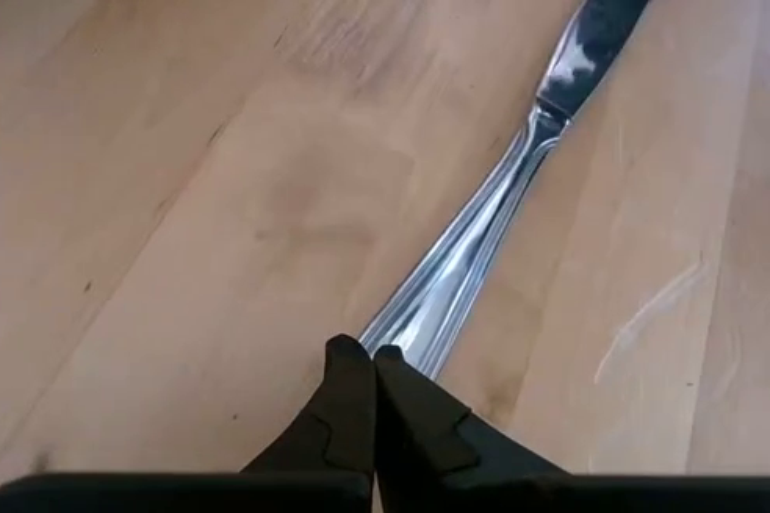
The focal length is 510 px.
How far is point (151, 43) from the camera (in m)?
0.093
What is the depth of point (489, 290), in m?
0.096
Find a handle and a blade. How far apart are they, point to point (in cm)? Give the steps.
Handle: pixel (420, 319), depth ≈ 9.2 cm
Blade: pixel (603, 22), depth ≈ 11.9 cm
Gap across the image ≈ 8.4 cm
Depth gap = 11.9 - 9.2 = 2.7 cm
Total distance = √(gap across the image² + depth gap²) = √(8.4² + 2.7²) = 8.8 cm
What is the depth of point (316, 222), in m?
0.090
